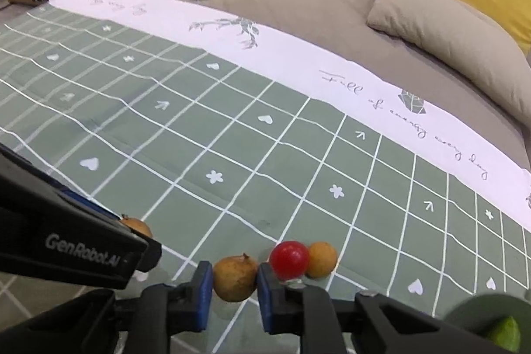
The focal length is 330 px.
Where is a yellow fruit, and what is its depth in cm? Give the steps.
Pixel: (322, 254)
Edge pixels: (320, 278), (324, 241)
Apparent span = √((324 - 320)² + (278 - 241)²) = 37 px
Actual span ≈ 2.6 cm
Depth = focal length × actual span / apparent span = 330 × 2.6 / 37 = 23.2 cm
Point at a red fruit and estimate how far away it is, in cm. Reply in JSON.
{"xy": [288, 260], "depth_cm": 20.8}
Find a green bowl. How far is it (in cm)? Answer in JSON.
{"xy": [467, 317], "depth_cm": 14.8}
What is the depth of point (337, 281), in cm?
22.7
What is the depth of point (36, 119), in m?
0.28
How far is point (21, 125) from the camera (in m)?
0.27
